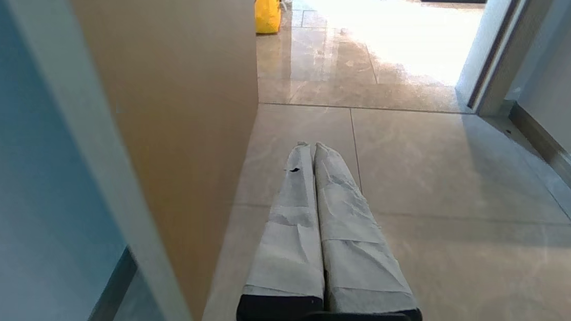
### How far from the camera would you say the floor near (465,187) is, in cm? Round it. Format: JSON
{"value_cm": 113}

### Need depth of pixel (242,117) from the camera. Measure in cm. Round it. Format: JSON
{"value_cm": 114}

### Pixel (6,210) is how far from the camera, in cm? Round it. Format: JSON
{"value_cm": 48}

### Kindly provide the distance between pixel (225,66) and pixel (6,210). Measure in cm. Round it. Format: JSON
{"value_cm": 57}

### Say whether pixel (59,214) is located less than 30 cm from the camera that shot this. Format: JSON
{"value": false}

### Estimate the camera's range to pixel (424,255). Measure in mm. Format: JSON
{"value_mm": 909}

